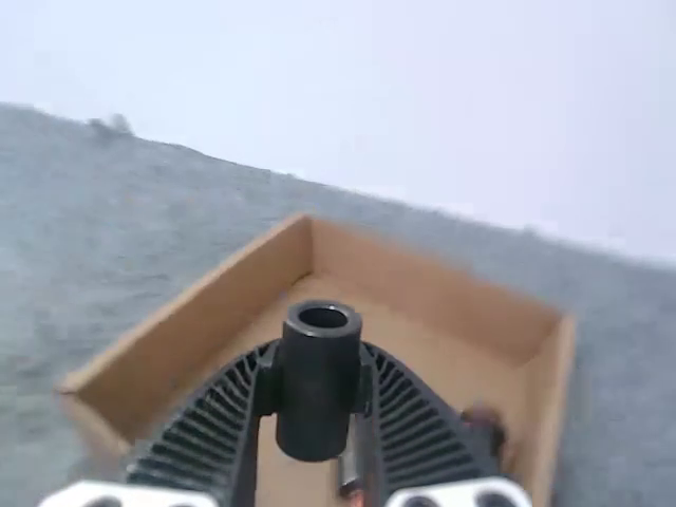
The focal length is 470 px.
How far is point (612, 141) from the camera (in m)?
0.322
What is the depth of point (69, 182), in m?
0.361
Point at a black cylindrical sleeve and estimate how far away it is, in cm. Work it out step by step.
Pixel: (320, 375)
Endpoints: (276, 379), (359, 381)
Size in pixels = √((359 - 276)² + (381 - 379)²) = 83 px
Real size ≈ 1.9 cm
Depth = focal length × real size / size in pixels = 470 × 1.9 / 83 = 10.8 cm
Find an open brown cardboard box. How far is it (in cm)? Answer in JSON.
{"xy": [189, 332], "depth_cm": 21.1}
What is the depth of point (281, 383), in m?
0.112
